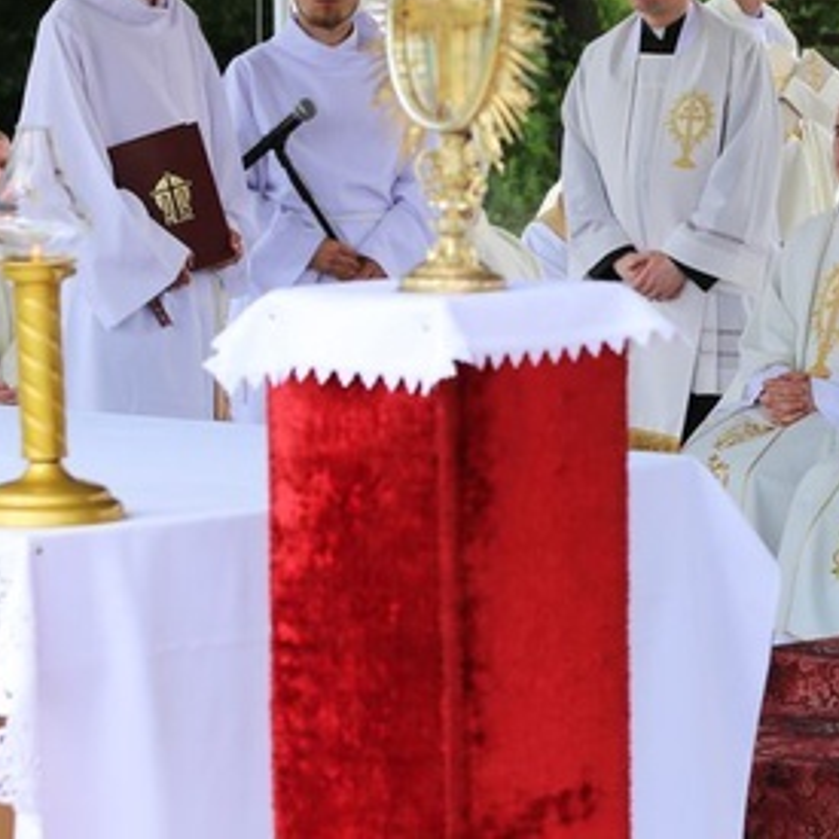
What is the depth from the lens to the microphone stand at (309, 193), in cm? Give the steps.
Edges: (277, 149), (336, 241)
True size across the line of sight: about 24.3 cm
Apparent size = sqrt((336 - 277)^2 + (241 - 149)^2) = 109 px
Focal length: about 6190 px
Depth = focal length * true size / apparent size = 6190 * 24.3 / 109 = 1380.0 cm
